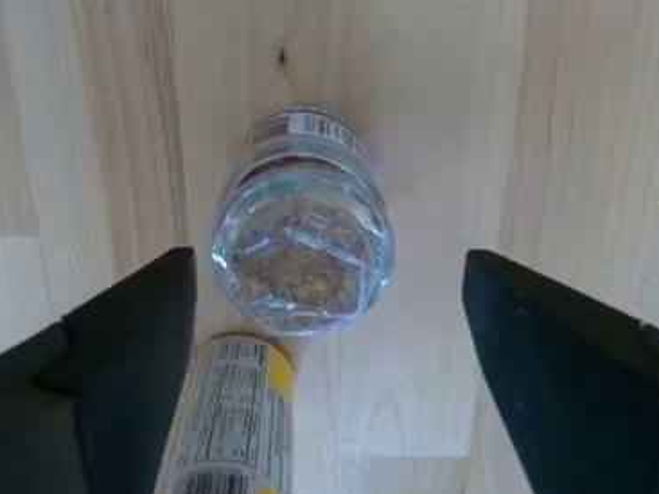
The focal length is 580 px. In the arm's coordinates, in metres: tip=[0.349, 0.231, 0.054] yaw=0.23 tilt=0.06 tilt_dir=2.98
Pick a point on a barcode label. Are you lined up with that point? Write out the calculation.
Barcode label: at (306, 124)
Where the gripper would land: (336, 258)
Gap right in the picture ≈ -0.007 m
Gap up in the picture ≈ 0.015 m
Picture right, in the arm's axes = (cos(yaw), sin(yaw)) = (cos(0.23), sin(0.23)) = (0.974, 0.228)
Picture up, in the arm's axes = (-sin(yaw), cos(yaw)) = (-0.228, 0.974)
Move = gap right * picture right + gap up * picture up = -0.007 * (0.974, 0.228) + 0.015 * (-0.228, 0.974) = (-0.010, 0.013) m
Target = tip + move = (0.349, 0.231) + (-0.010, 0.013) = (0.339, 0.244) m
Distance to move = sqrt((-0.010)^2 + 0.013^2) = 0.016 m
Lined up (within 0.02 m)? 0.016 < 0.02, so yes
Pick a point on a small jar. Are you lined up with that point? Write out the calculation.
Small jar: at (302, 236)
Where the gripper would land: (336, 258)
Gap right in the picture ≈ -0.006 m
Gap up in the picture ≈ 0.005 m
Picture right, in the arm's axes = (cos(yaw), sin(yaw)) = (cos(0.23), sin(0.23)) = (0.974, 0.228)
Picture up, in the arm's axes = (-sin(yaw), cos(yaw)) = (-0.228, 0.974)
Move = gap right * picture right + gap up * picture up = -0.006 * (0.974, 0.228) + 0.005 * (-0.228, 0.974) = (-0.007, 0.004) m
Target = tip + move = (0.349, 0.231) + (-0.007, 0.004) = (0.342, 0.235) m
Distance to move = sqrt((-0.007)^2 + 0.004^2) = 0.008 m
Lined up (within 0.02 m)? 0.008 < 0.02, so yes
